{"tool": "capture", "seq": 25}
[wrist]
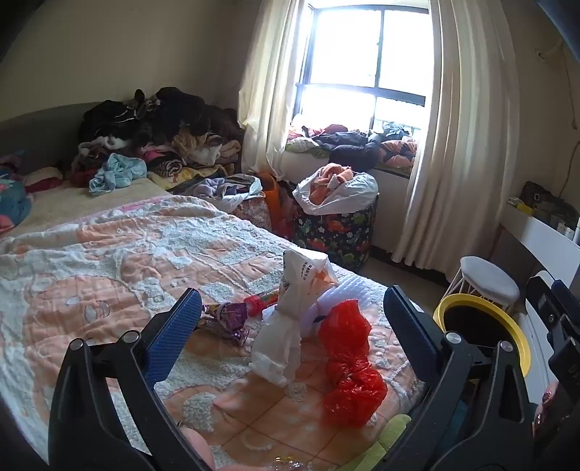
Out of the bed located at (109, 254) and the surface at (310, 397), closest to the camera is the surface at (310, 397).
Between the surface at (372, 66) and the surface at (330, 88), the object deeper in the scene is the surface at (330, 88).
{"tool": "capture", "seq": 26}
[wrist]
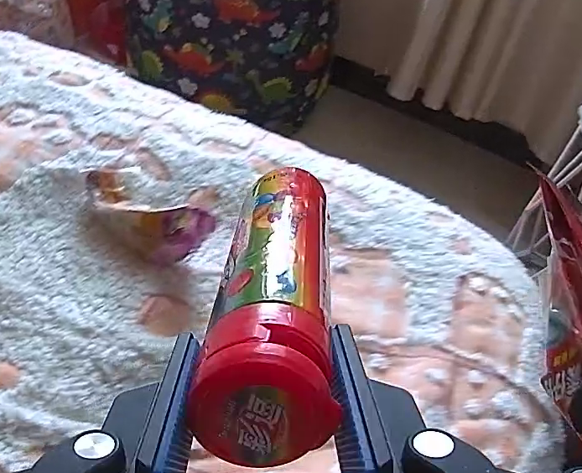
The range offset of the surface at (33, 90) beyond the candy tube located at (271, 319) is 20.6 cm.
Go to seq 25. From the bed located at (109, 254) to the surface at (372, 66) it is 261.4 cm.
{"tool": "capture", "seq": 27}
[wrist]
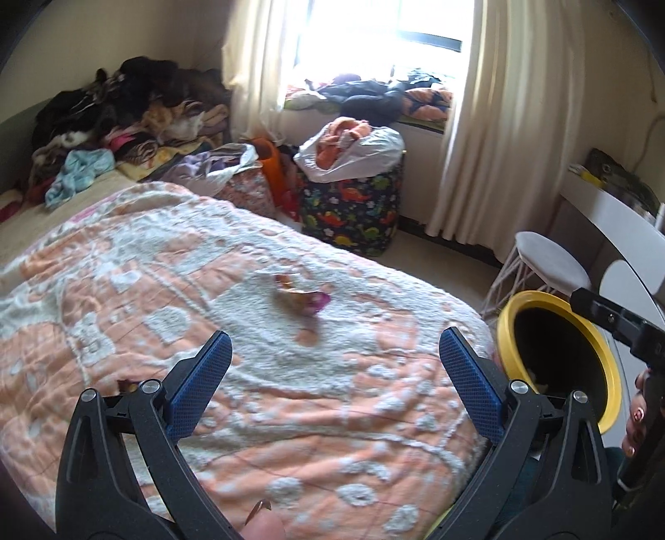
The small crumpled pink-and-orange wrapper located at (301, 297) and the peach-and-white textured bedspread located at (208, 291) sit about 11.5 cm from each other.
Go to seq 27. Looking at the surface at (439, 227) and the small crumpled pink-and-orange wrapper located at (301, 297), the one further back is the surface at (439, 227).
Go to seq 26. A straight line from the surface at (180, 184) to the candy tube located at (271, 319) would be 20.2 cm long.
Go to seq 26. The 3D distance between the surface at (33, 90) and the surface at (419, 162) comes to 115.0 cm.
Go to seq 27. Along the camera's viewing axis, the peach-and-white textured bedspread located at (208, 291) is 28.1 cm out.
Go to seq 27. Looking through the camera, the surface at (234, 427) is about 16.5 cm away.
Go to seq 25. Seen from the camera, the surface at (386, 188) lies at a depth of 140.8 cm.
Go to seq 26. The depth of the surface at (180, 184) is 28.8 cm.
